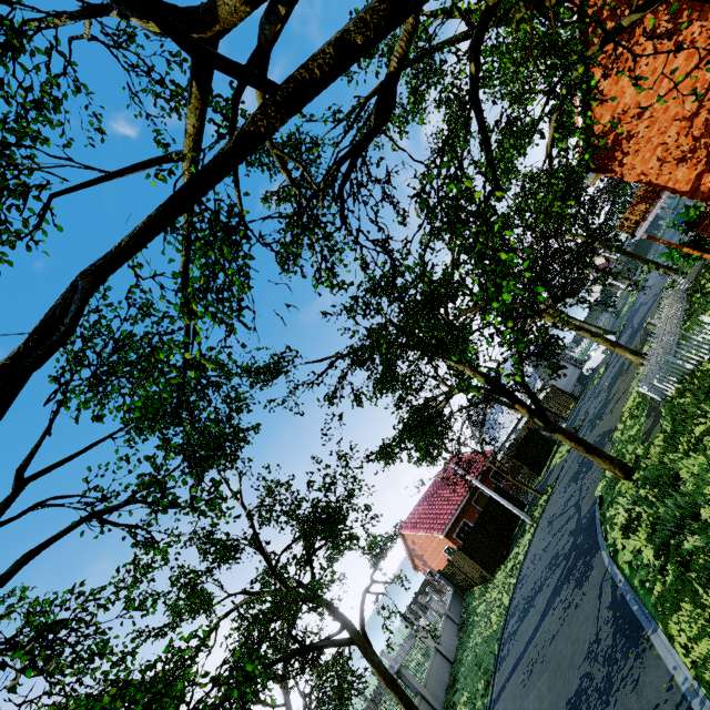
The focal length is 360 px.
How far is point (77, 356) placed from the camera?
9.41m

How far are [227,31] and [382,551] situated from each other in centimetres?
2343

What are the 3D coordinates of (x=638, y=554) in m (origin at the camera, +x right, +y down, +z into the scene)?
(7.58, 5.32, 9.49)

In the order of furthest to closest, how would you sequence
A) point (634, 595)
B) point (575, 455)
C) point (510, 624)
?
1. point (575, 455)
2. point (510, 624)
3. point (634, 595)

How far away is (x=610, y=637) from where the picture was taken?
27.8 ft

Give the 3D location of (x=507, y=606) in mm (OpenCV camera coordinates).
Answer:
(7379, 12154, 17172)

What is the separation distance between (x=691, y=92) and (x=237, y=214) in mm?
8637

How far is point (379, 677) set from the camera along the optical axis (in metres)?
13.5

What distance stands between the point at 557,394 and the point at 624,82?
26990 millimetres

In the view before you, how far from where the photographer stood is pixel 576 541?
13945 mm

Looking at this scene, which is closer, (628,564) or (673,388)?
(628,564)

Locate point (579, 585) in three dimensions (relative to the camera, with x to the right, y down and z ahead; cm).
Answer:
(729, 747, 1152)

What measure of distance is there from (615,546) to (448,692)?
12766 mm

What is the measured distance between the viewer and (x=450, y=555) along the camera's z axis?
30.4m

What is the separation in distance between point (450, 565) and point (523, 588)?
32.8 feet

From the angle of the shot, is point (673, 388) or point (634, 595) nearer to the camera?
point (634, 595)

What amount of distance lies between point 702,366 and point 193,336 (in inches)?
633

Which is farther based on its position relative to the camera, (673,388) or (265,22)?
(673,388)

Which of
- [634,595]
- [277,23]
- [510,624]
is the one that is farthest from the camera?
[510,624]

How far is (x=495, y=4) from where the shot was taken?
375 centimetres

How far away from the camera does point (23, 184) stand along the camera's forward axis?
5926 millimetres

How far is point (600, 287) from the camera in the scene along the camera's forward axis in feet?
225

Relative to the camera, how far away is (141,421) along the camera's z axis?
4.96 m
